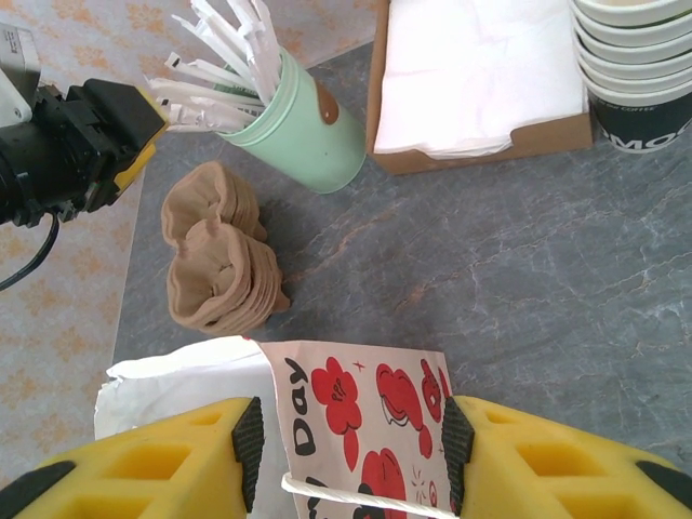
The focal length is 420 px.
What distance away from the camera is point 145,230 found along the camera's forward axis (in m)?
0.738

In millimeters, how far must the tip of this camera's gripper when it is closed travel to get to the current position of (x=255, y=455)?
22

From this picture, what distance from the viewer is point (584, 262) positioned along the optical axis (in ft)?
1.177

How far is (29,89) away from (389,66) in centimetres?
33.6

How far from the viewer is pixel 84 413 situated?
726 mm

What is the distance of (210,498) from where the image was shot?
63 millimetres

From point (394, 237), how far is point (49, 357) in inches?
24.37

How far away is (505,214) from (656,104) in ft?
0.500

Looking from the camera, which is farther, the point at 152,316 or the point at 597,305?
the point at 152,316

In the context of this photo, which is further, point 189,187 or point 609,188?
point 189,187

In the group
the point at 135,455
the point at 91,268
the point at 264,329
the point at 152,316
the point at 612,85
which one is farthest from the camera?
the point at 91,268

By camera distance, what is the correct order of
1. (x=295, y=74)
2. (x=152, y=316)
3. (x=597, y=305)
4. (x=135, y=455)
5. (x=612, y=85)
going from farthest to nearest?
(x=152, y=316) > (x=295, y=74) > (x=597, y=305) > (x=612, y=85) > (x=135, y=455)

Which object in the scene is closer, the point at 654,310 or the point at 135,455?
the point at 135,455

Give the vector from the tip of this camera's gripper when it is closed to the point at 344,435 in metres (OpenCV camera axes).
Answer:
(-0.003, 0.053, 0.114)

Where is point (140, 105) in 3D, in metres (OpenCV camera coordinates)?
(-0.159, -0.114, 0.316)

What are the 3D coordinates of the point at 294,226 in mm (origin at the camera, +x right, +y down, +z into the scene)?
(-72, -38, 549)

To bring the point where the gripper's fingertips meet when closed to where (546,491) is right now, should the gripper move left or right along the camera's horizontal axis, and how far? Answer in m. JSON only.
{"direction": "right", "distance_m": 0.026}

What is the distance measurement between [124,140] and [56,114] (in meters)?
0.042

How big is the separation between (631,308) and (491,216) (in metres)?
0.142

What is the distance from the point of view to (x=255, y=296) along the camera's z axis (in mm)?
440

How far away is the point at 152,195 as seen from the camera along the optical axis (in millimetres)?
753

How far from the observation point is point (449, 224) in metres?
0.434

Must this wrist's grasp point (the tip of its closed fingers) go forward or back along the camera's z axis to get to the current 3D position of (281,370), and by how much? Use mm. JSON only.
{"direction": "forward", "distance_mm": 92}

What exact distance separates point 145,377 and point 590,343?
32.8cm

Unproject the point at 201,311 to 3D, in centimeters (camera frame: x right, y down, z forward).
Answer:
(-15.1, 5.7, 42.8)

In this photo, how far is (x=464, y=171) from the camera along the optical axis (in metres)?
0.439

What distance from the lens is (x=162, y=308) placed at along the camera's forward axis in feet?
2.154
